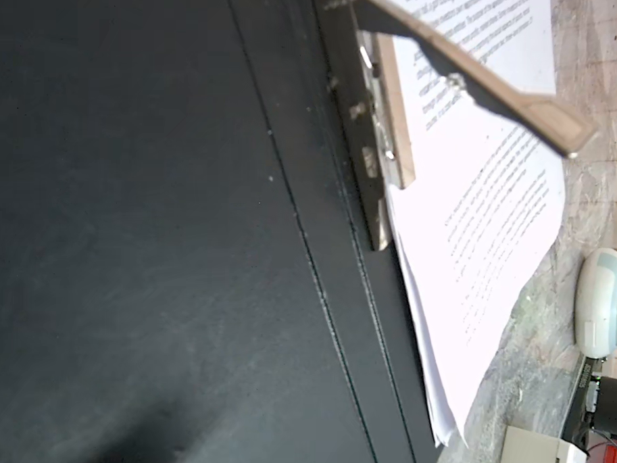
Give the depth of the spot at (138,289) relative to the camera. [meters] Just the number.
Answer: 0.087
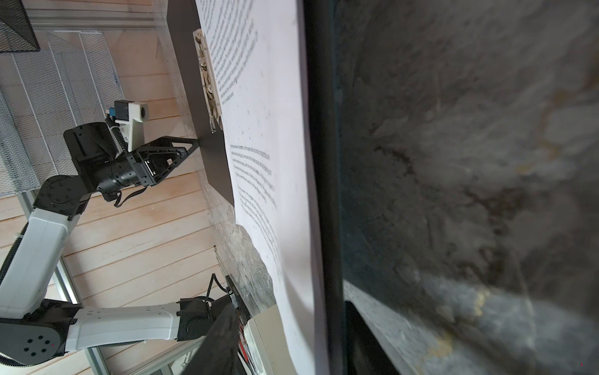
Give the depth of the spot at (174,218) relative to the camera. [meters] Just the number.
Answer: 0.771
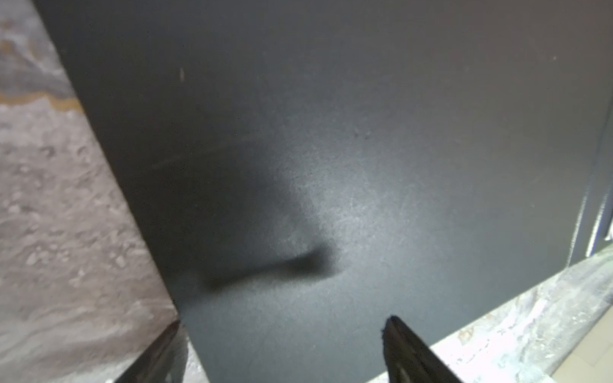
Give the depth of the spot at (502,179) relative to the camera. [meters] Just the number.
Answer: 0.134
